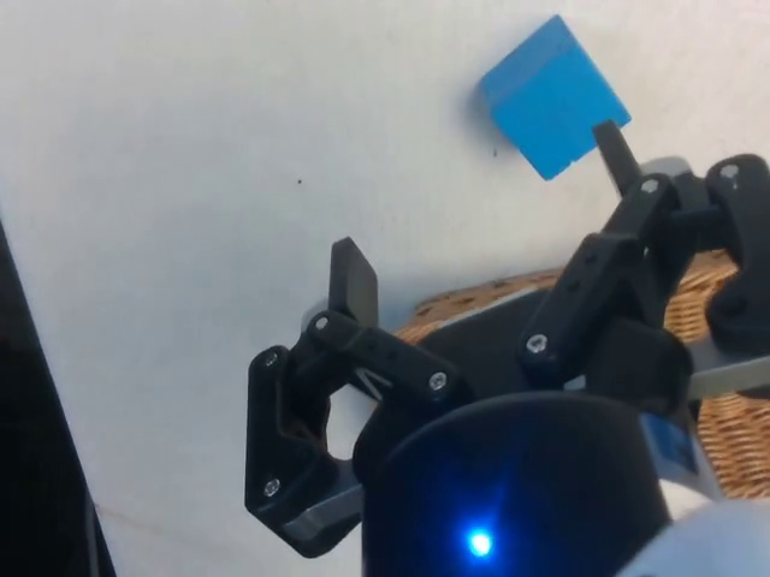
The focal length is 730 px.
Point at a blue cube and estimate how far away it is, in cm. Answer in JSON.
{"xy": [556, 97], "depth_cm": 34.2}
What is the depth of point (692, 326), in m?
0.460
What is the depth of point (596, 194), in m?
0.428
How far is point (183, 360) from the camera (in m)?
0.508
